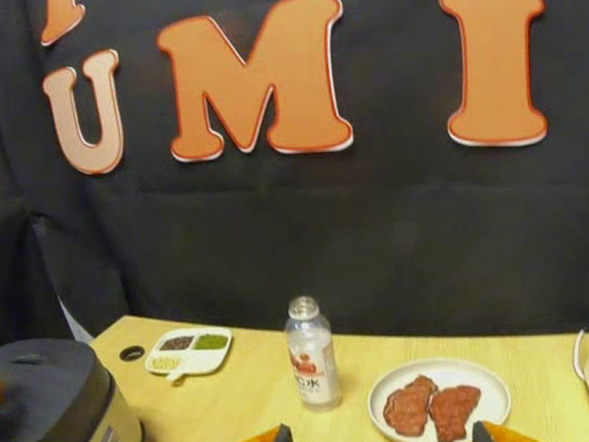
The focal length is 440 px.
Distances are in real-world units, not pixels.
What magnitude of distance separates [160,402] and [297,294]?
1.137 feet

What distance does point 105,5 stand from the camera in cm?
76.3

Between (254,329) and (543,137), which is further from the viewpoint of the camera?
(254,329)

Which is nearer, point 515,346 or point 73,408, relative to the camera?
point 73,408

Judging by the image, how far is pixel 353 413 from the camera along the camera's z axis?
536 millimetres

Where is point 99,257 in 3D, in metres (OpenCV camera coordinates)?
(-0.492, 0.095, 0.990)

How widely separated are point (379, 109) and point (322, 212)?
22.0cm

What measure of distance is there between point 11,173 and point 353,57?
0.990 metres

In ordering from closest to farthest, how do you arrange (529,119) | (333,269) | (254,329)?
(529,119)
(333,269)
(254,329)

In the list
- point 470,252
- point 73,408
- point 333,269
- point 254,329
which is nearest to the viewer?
point 73,408

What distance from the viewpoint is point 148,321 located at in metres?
0.938

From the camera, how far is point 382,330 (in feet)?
2.533

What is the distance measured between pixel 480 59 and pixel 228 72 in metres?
0.422

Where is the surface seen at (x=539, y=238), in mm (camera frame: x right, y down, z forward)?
(395, 30, 615)

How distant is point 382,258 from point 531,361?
321 mm

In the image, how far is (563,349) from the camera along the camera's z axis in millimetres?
567

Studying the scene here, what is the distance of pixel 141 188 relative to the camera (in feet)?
2.841

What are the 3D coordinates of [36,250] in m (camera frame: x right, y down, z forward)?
(-0.707, 0.078, 1.008)

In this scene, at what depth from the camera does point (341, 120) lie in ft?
2.207

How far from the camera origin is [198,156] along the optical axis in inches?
30.94

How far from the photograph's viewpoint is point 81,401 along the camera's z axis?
37.1cm

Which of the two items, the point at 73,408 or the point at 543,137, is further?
the point at 543,137

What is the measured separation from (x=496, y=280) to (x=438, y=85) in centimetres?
38.0
